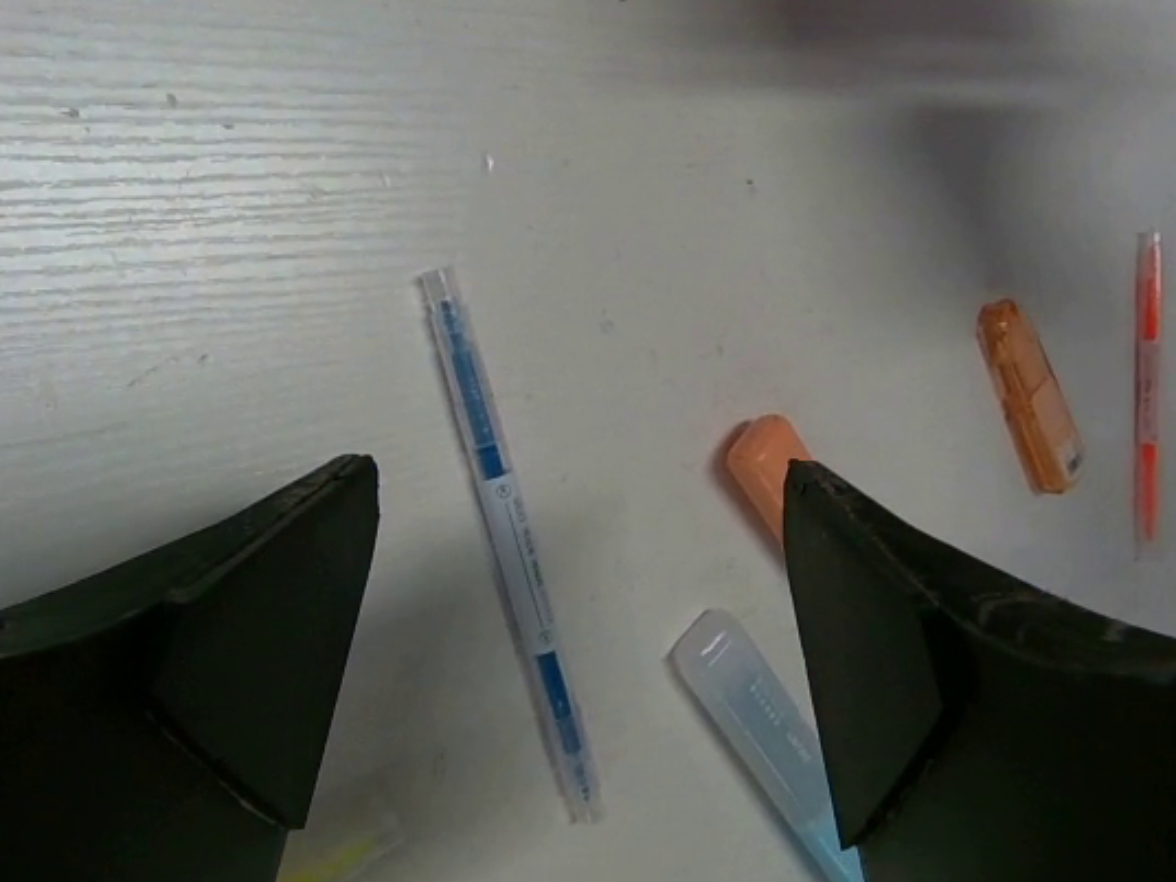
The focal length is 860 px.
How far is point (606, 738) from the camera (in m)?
0.241
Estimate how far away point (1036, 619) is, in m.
0.078
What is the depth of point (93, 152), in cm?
17.3
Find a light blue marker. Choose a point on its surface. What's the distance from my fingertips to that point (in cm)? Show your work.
Where the fingertips would meet: pixel (575, 478), depth ≈ 14.9 cm
Light blue marker: pixel (503, 510), depth ≈ 22.3 cm
Ahead = object depth - fingertip depth = 22.3 - 14.9 = 7.4 cm
Right of the fingertips ≈ -2.1 cm
Down from the fingertips ≈ 1.6 cm
Distance = √(ahead² + right² + down²) = √(7.4² + (-2.1)² + 1.6²) = 7.9 cm
